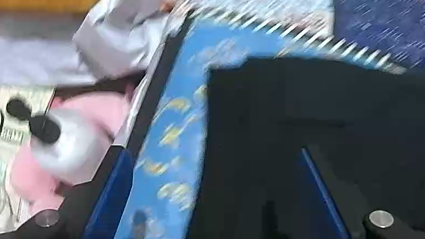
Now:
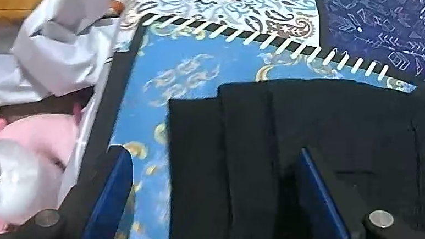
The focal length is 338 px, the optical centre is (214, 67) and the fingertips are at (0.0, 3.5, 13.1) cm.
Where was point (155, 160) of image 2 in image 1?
[194, 132]
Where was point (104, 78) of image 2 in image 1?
[155, 61]
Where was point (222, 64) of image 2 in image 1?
[250, 47]
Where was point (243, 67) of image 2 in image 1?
[266, 50]
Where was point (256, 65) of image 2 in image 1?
[277, 48]
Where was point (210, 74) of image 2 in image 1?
[240, 54]
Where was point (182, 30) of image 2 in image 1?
[219, 21]
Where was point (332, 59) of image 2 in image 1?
[340, 46]
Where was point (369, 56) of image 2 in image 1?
[372, 46]
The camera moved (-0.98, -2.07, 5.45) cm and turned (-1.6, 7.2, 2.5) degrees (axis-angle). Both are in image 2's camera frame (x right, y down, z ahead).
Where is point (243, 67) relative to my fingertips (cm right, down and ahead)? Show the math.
Same point in image 1: (266, 50)
Lens distortion: small
Without the rotation = (266, 50) rotated by (1.6, -7.2, -2.5) degrees = (222, 39)
Shift in y = 39 - 67 = -28 px
Pixels from centre = 39 - 67 = -28 px
Depth = (focal length * move down - pixels from centre * move ahead) / shift = (338 * (-2.07) - (-28) * 5.45) / (-28) = (-699.66 - (-152.6)) / (-28) = -547.06 / (-28) = 19.5 cm
Right of the camera = (x - centre x) * depth / focal length = (243 - 214) * 19.5 / 338 = 1.7 cm
Down from the camera = (y - centre y) * depth / focal length = (67 - 67) * 19.5 / 338 = 0.0 cm
From the fingertips = (right, down, depth) - fingertips = (1.7, 0.0, 19.5) - (0.0, 3.5, 13.1) = (1.7, -3.5, 6.4) cm
Between the fingers? no
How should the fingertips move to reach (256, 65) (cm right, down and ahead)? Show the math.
Same point in image 1: (277, 48)
Lens distortion: small
Without the rotation = (277, 48) rotated by (1.6, -7.2, -2.5) degrees = (233, 37)
Shift in y = 37 - 65 = -28 px
Pixels from centre = 37 - 67 = -30 px
Depth = (focal length * move down - pixels from centre * move ahead) / shift = (338 * (-2.07) - (-30) * 5.45) / (-28) = (-699.66 - (-163.5)) / (-28) = -536.16 / (-28) = 19.1 cm
Right of the camera = (x - centre x) * depth / focal length = (256 - 214) * 19.1 / 338 = 2.4 cm
Down from the camera = (y - centre y) * depth / focal length = (65 - 67) * 19.1 / 338 = -0.1 cm
From the fingertips = (right, down, depth) - fingertips = (2.4, -0.1, 19.1) - (0.0, 3.5, 13.1) = (2.4, -3.6, 6.0) cm
Between the fingers? no
